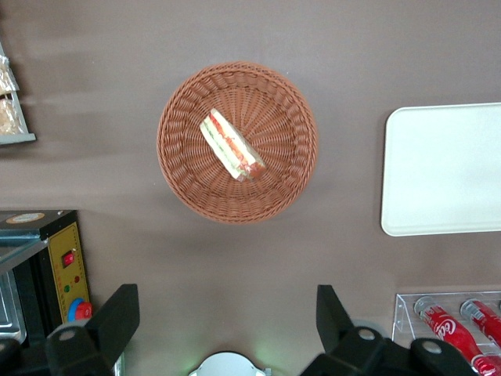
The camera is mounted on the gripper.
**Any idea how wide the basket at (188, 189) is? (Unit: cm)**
Looks like 29.2 centimeters.

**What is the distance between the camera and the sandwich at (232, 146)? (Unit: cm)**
Around 50.6 centimeters.

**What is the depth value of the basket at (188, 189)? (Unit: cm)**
Approximately 59.3 centimeters.

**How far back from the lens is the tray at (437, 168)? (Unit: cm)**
Approximately 61.8 centimeters.

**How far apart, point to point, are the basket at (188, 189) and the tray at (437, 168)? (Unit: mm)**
It comes to 508 millimeters.

